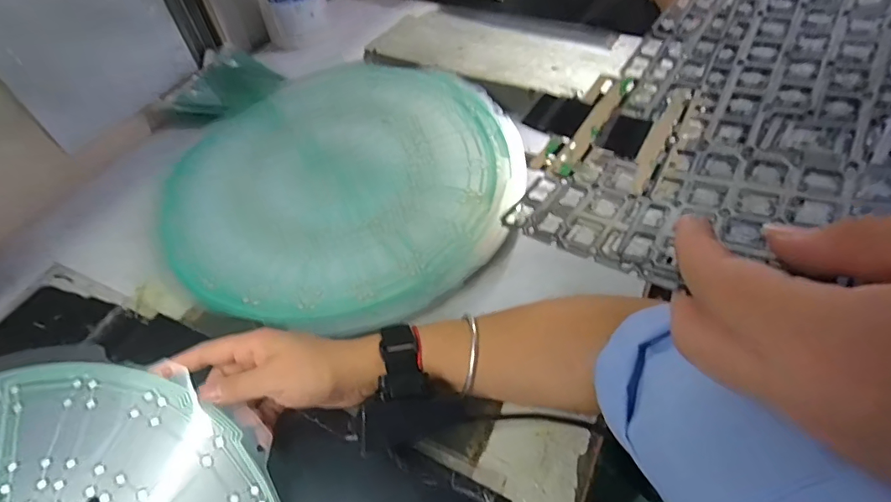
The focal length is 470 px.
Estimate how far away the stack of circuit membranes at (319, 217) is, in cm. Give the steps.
Opposite edges: (159, 200), (519, 198)
True span: about 38.7 cm
Span in pixels = sqrt((519 - 159)^2 + (200 - 198)^2) = 360 px
Depth = focal length * true span / span in pixels = 470 * 38.7 / 360 = 50.5 cm
